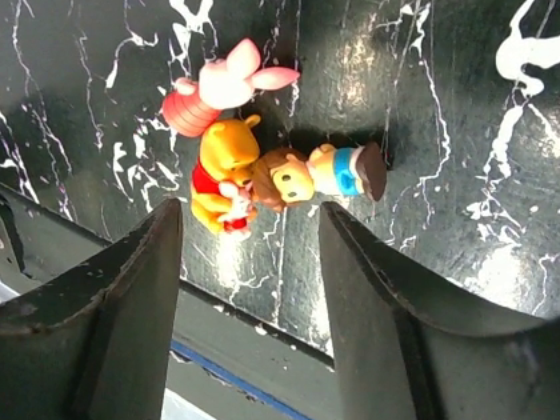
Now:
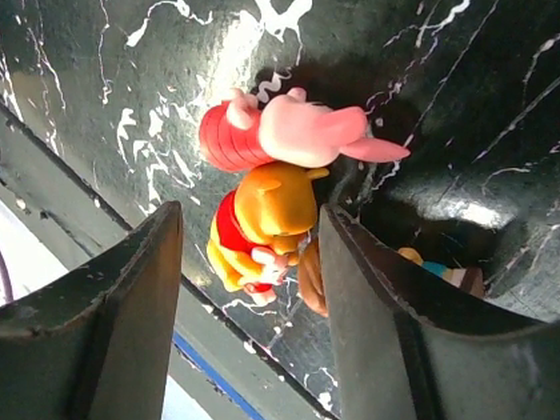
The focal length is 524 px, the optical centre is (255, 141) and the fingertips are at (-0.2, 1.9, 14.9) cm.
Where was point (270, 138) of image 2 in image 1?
[206, 93]
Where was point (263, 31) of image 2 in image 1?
[190, 32]
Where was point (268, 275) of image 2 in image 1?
[237, 207]
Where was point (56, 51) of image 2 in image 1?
[57, 120]
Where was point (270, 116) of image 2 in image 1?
[203, 78]
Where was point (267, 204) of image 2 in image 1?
[220, 144]
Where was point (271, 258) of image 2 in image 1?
[234, 189]
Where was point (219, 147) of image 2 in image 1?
[178, 114]
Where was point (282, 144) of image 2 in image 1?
[215, 93]
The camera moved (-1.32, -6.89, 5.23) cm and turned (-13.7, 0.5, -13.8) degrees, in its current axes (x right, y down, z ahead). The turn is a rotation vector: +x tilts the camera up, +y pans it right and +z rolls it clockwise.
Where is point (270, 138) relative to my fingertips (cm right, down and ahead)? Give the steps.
In image 1: (206, 93)
Lens distortion: small
With the camera's turn undone = (206, 93) rotated by (13.7, -0.5, 13.8) degrees = (228, -49)
Shift in y = -49 − 138 = -187 px
Pixels from centre = -49 − 141 = -190 px
Depth = (focal length × move down − pixels from centre × move ahead) ÷ shift = (524 × (-6.89) − (-190) × 5.23) ÷ (-187) = (-3610.36 − (-993.7)) ÷ (-187) = -2616.66 ÷ (-187) = 14.0 cm
Right of the camera = (x − centre x) × depth ÷ focal length = (270 − 255) × 14.0 ÷ 524 = 0.4 cm
Down from the camera = (y − centre y) × depth ÷ focal length = (138 − 141) × 14.0 ÷ 524 = -0.1 cm
From the fingertips = (right, down, depth) − fingertips = (0.4, -0.1, 14.0) − (-0.2, 1.9, 14.9) = (0.6, -2.0, -0.9) cm
Would the fingertips close on that exact spot? no
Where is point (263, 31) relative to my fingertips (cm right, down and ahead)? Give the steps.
In image 1: (190, 32)
Lens distortion: small
With the camera's turn undone = (190, 32) rotated by (13.7, -0.5, 13.8) degrees = (226, -122)
Shift in y = -122 − 31 = -153 px
Pixels from centre = -122 − 141 = -263 px
Depth = (focal length × move down − pixels from centre × move ahead) ÷ shift = (524 × (-6.89) − (-263) × 5.23) ÷ (-153) = (-3610.36 − (-1375.49)) ÷ (-153) = -2234.87 ÷ (-153) = 14.6 cm
Right of the camera = (x − centre x) × depth ÷ focal length = (263 − 255) × 14.6 ÷ 524 = 0.2 cm
Down from the camera = (y − centre y) × depth ÷ focal length = (31 − 141) × 14.6 ÷ 524 = -3.1 cm
From the fingertips = (right, down, depth) − fingertips = (0.2, -3.1, 14.6) − (-0.2, 1.9, 14.9) = (0.4, -5.0, -0.3) cm
Would the fingertips close on that exact spot? no
